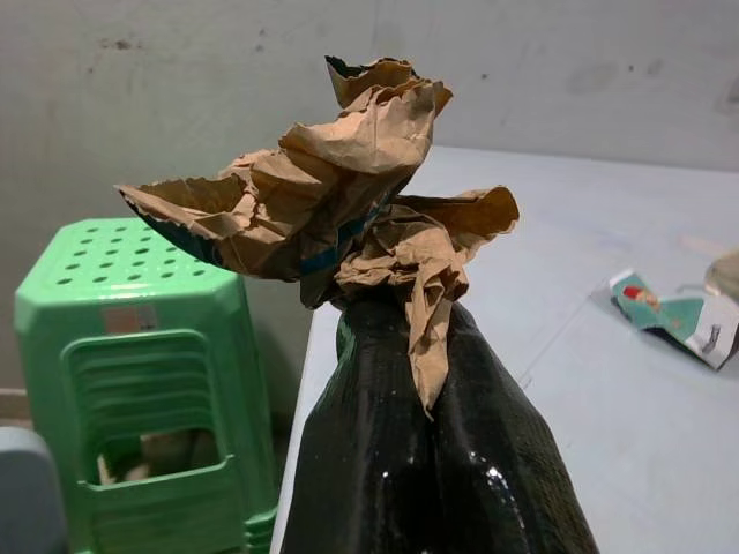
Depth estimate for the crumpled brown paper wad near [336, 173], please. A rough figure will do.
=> approximately 9 cm
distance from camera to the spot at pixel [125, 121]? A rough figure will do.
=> approximately 80 cm
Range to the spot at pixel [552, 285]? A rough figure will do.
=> approximately 35 cm
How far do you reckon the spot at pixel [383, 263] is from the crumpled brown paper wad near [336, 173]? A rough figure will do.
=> approximately 2 cm
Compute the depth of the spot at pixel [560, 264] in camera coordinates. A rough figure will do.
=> approximately 39 cm
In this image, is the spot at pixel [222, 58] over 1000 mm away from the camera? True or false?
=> false
